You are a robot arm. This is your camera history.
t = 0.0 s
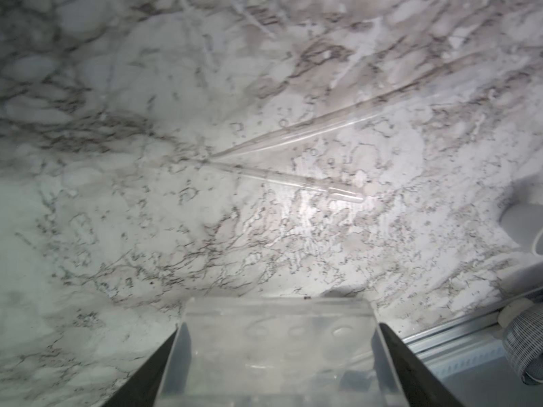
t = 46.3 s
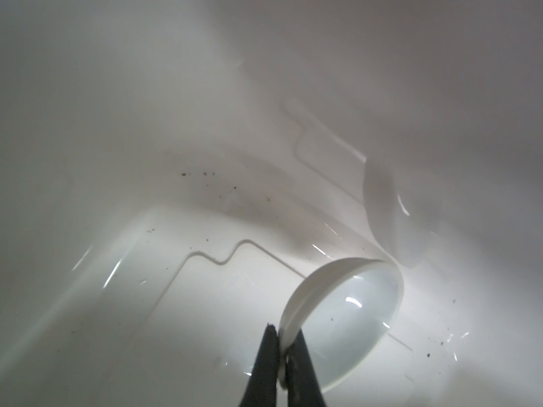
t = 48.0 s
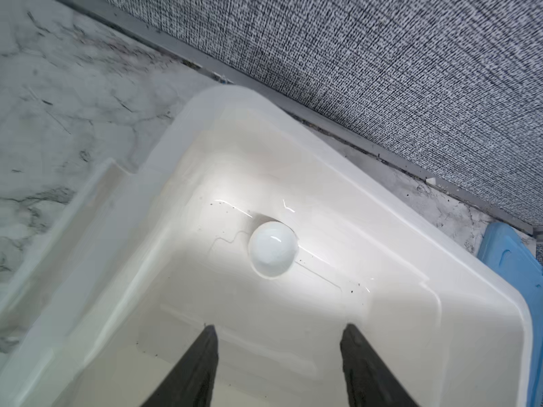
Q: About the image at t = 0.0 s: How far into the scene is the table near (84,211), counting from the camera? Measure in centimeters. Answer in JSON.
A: {"result_cm": 16}
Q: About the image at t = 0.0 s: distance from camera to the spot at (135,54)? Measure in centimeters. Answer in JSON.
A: {"result_cm": 13}
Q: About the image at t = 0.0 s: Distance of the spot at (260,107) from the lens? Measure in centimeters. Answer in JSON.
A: {"result_cm": 15}
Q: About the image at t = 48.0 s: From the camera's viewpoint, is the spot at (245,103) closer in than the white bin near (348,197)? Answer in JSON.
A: {"result": true}
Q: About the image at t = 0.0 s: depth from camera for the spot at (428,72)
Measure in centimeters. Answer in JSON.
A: {"result_cm": 16}
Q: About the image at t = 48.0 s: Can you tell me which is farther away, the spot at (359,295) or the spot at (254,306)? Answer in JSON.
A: {"result": "spot at (359,295)"}
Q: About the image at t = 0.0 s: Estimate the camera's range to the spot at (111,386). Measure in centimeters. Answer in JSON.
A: {"result_cm": 23}
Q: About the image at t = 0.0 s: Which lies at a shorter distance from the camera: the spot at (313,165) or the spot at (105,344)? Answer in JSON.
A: {"result": "spot at (313,165)"}
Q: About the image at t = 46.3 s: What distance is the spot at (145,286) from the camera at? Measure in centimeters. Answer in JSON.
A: {"result_cm": 12}
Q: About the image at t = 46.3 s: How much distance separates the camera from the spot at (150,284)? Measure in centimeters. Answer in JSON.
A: {"result_cm": 13}
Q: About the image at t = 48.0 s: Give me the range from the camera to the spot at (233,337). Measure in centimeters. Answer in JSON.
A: {"result_cm": 28}
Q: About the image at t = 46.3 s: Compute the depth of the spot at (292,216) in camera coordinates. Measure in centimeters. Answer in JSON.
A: {"result_cm": 14}
